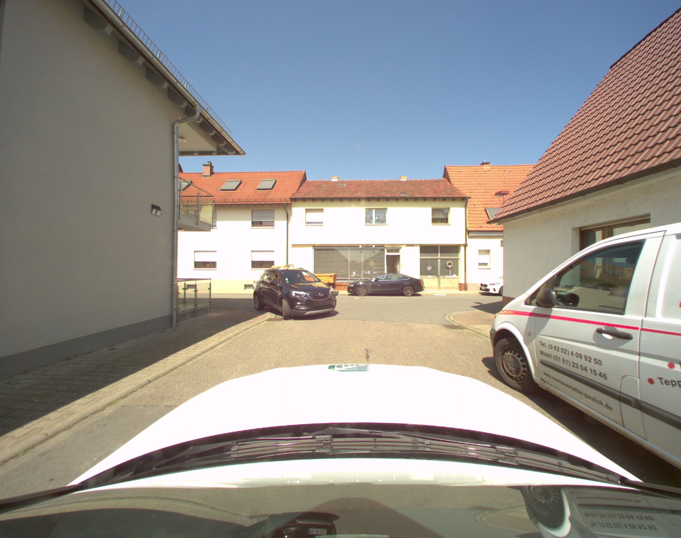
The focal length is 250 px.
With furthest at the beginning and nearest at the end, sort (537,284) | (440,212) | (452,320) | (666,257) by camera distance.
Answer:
(440,212)
(452,320)
(537,284)
(666,257)

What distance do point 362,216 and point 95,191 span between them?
1475cm

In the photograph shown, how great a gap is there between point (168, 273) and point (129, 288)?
1200mm

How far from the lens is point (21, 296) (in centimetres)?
369

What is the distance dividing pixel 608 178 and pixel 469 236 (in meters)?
13.7

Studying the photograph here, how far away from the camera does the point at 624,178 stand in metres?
4.32

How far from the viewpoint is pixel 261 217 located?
18.7m

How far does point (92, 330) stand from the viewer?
468cm

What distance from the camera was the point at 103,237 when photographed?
192 inches

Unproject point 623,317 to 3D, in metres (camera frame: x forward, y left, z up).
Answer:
(1.91, -2.09, -0.37)

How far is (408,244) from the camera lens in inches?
713

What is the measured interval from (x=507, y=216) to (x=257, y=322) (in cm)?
815

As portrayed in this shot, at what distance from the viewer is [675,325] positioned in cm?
159

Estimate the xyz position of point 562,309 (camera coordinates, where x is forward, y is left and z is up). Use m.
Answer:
(2.50, -2.13, -0.41)

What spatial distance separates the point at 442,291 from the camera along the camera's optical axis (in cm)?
1738

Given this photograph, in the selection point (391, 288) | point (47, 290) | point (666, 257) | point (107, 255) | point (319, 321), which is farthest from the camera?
point (391, 288)

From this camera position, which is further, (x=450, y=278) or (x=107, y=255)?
(x=450, y=278)

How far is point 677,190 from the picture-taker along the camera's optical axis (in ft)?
13.0

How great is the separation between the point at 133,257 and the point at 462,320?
348 inches

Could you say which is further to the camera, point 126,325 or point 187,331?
point 187,331

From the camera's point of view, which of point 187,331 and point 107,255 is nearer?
point 107,255

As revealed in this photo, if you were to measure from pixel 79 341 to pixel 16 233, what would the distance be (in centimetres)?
195

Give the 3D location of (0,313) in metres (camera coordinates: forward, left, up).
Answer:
(3.47, 4.70, -0.62)
